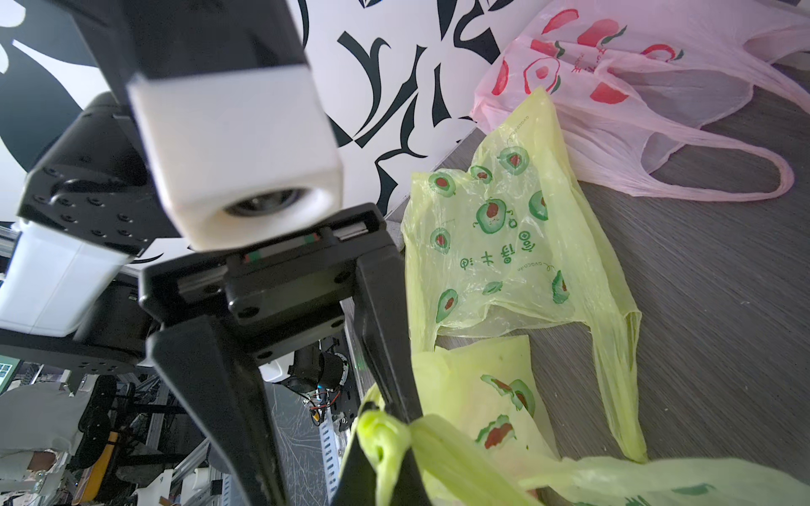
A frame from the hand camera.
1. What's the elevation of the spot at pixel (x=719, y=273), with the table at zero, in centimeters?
Approx. 0.0 centimetres.
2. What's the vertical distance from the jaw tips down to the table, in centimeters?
Approx. 33.7 centimetres.
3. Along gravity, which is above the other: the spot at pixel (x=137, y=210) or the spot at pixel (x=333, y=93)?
The spot at pixel (x=137, y=210).
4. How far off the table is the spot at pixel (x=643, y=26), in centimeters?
Approx. 3.6 centimetres.
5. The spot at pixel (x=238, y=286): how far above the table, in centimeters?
Approx. 38.2 centimetres.
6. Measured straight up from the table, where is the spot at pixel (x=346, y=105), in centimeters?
Approx. 20.4 centimetres.
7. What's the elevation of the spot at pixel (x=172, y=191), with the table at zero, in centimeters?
Approx. 41.6 centimetres.
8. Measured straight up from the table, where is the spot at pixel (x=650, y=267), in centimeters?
Approx. 0.0 centimetres.
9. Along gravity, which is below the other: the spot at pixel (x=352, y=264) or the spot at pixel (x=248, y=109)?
The spot at pixel (x=352, y=264).
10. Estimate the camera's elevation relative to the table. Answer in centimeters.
Approx. 42.1 centimetres.
